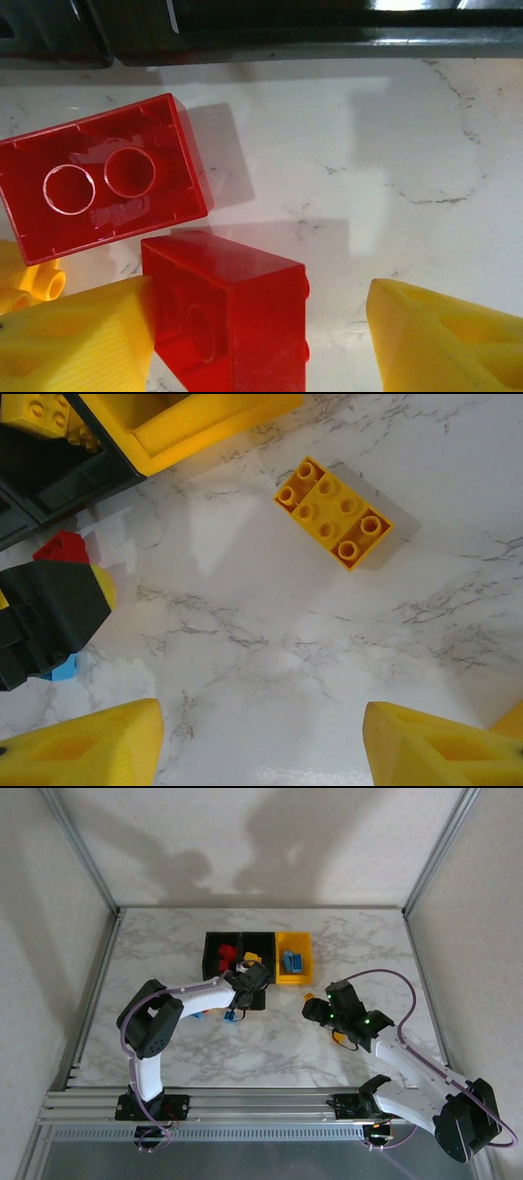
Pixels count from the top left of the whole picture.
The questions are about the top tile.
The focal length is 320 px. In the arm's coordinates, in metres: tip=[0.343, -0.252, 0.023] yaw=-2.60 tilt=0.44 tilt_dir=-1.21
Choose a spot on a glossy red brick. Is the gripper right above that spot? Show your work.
Glossy red brick: pixel (229, 319)
Spot straight below the gripper: (263, 294)
Offset right in the image ~ -0.009 m
Offset up in the image ~ 0.004 m
Image right, in the arm's axes = (cos(yaw), sin(yaw)) = (cos(-2.60), sin(-2.60)) = (-0.857, -0.516)
Image up, in the arm's axes = (-sin(yaw), cos(yaw)) = (0.516, -0.857)
Move = offset right * image right + offset up * image up = -0.009 * (-0.857, -0.516) + 0.004 * (0.516, -0.857) = (0.010, 0.001) m
Goal = tip + move = (0.343, -0.252) + (0.010, 0.001) = (0.353, -0.251) m
Distance to move = sqrt(0.010**2 + 0.001**2) = 0.010 m
Lined up (within 0.02 m)? 0.010 < 0.02, so yes
